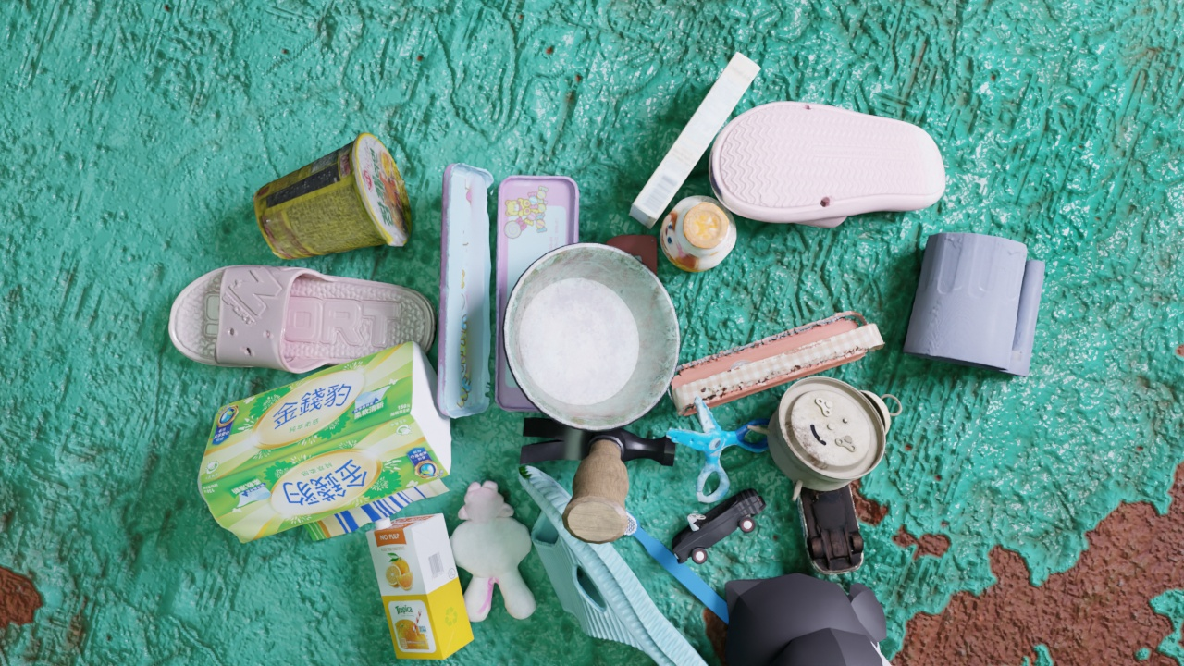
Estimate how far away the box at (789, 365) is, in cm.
73.0
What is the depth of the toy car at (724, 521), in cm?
74.9
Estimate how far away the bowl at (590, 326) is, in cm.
71.7
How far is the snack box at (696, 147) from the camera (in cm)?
72.3
